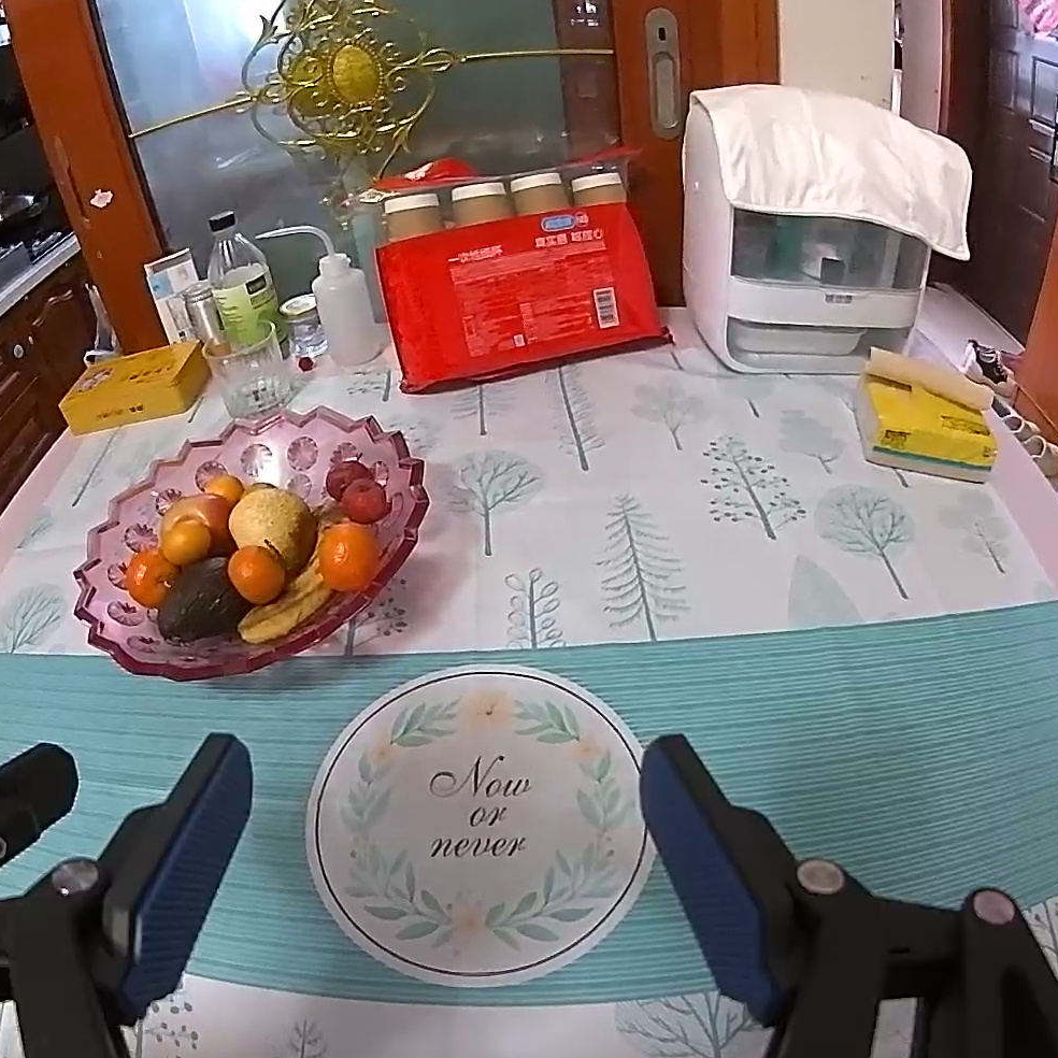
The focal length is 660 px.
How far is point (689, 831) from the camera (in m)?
0.10
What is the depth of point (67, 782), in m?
0.14
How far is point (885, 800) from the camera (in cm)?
31.6
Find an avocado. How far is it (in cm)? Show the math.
Location: (199, 600)
Endpoints: (179, 573), (216, 638)
Span in pixels = √((216 − 179)² + (638 − 573)²) = 75 px
Physical span ≈ 5.3 cm
Distance from the camera = focal length × physical span ÷ span in pixels = 660 × 5.3 ÷ 75 = 46.6 cm
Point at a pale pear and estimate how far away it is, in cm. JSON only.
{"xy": [274, 519], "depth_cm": 45.4}
